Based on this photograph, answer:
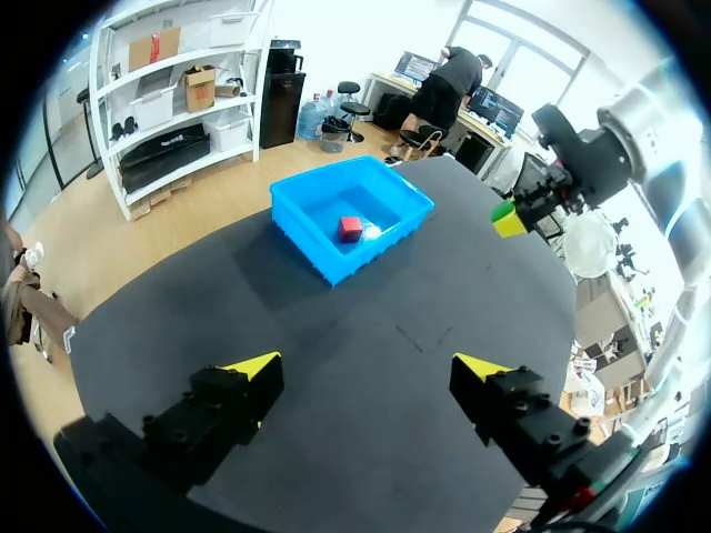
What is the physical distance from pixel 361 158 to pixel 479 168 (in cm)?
227.4

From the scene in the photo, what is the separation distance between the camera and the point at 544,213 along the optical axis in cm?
17.9

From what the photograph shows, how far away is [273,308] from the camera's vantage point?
27.8 cm

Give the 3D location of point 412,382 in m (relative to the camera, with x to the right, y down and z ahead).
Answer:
(0.060, 0.142, 0.273)

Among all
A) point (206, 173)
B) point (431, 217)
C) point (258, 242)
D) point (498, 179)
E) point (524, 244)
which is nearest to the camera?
point (258, 242)

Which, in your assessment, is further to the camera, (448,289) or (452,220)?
(452,220)

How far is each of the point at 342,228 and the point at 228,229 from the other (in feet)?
0.615

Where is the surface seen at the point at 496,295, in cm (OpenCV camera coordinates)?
(25.7, 4.8, 41.1)

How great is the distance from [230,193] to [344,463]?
5.228 feet

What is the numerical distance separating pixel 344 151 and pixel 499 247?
1.868 m

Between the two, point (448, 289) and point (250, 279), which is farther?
point (448, 289)

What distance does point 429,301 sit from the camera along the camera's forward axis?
0.356m

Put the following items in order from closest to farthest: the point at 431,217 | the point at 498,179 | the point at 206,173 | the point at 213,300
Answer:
1. the point at 213,300
2. the point at 431,217
3. the point at 206,173
4. the point at 498,179

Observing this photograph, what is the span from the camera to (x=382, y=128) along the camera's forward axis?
2583 mm

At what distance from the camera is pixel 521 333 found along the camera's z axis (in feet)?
1.235

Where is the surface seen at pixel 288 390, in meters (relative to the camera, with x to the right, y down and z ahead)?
(-0.086, 0.132, 0.226)

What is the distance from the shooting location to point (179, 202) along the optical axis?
114.0cm

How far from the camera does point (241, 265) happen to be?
29.7 centimetres

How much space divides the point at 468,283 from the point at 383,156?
2.091 meters

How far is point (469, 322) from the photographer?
1.166ft

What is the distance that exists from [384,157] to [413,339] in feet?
7.215

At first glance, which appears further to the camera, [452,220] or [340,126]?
[340,126]

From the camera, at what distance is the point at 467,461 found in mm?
218
